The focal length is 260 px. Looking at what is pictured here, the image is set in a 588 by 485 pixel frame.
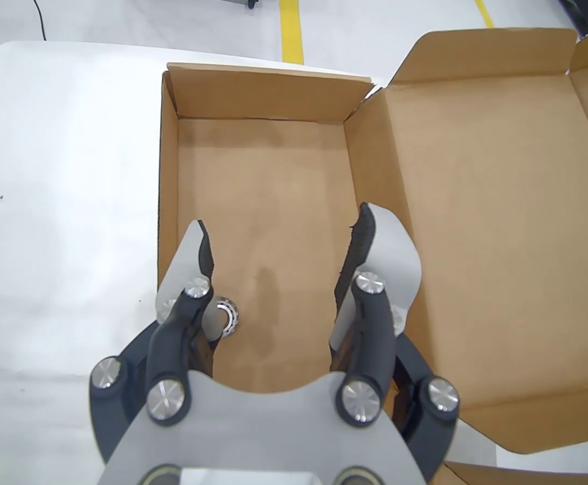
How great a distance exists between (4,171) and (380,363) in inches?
14.25

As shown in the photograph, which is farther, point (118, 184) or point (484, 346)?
point (118, 184)

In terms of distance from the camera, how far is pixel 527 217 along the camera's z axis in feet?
0.765

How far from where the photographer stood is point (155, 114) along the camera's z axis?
266mm

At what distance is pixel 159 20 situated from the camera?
0.918 metres

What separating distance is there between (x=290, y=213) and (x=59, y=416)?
0.905 ft

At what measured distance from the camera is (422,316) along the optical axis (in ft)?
0.755

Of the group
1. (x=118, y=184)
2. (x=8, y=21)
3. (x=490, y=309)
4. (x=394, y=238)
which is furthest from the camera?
(x=8, y=21)

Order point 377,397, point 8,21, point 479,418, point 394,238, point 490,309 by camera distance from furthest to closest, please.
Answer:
point 8,21 > point 490,309 > point 479,418 > point 394,238 > point 377,397

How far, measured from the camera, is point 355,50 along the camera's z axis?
3.789 ft

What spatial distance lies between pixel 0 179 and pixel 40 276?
0.111 meters

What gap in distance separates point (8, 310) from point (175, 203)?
17.7cm

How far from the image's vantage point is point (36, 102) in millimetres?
237

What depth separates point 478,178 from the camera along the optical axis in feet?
0.789

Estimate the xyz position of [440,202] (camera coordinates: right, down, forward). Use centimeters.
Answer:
(13.3, -3.6, 24.0)

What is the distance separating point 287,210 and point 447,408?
0.751ft

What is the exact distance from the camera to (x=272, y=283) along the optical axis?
0.860 feet

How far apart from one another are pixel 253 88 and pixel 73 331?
283 mm

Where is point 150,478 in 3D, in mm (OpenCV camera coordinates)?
(-27, 45, 47)

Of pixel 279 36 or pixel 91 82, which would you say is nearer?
pixel 91 82

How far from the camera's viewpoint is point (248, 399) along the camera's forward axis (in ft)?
0.198

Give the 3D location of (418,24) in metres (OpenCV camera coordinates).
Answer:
(0.691, -1.199, 1.315)
